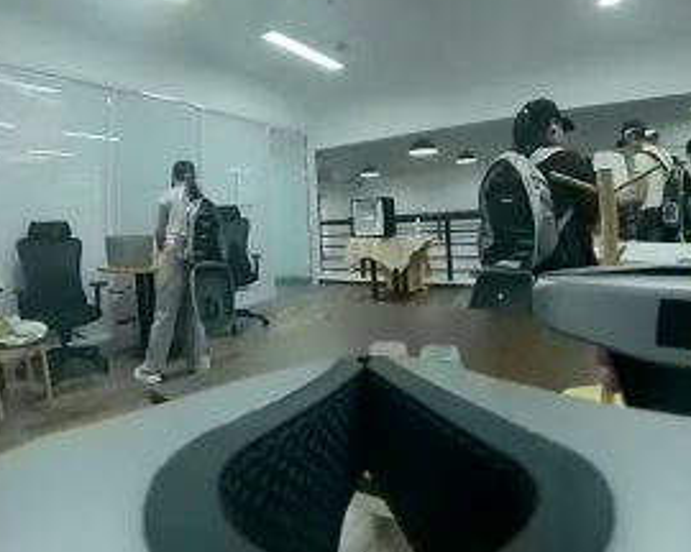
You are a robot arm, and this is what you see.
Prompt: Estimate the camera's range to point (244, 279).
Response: 12.4 feet

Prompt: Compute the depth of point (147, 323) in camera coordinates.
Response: 9.9 feet

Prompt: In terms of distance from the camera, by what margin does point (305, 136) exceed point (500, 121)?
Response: 3.2 feet

